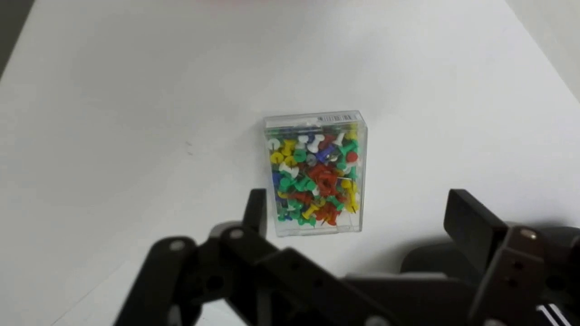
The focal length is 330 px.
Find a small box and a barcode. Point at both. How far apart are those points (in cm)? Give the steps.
Small box: at (316, 174), depth ≈ 23.1 cm
Barcode: at (335, 119), depth ≈ 22.2 cm
Gap in the image plane ≈ 3.9 cm
Depth gap = 23.1 - 22.2 = 0.9 cm
Distance = √(gap in the image plane² + depth gap²) = √(3.9² + 0.9²) = 4.0 cm
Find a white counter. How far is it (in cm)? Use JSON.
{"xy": [136, 113], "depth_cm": 22.7}
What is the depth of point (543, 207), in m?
0.284
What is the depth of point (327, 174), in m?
0.232
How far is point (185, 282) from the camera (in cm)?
9.3
